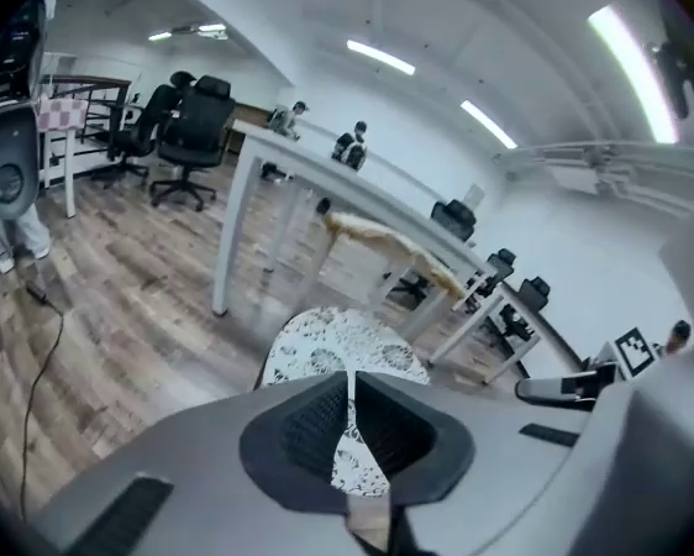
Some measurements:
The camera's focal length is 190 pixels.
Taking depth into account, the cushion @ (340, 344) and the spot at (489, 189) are 18 ft apart.
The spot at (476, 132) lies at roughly 10 ft from the camera.
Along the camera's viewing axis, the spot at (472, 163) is 12 ft out.
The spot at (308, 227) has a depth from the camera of 7 ft.
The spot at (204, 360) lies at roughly 2 ft from the camera.
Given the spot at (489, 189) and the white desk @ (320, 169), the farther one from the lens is the spot at (489, 189).
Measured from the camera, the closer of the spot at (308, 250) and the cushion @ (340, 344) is the cushion @ (340, 344).
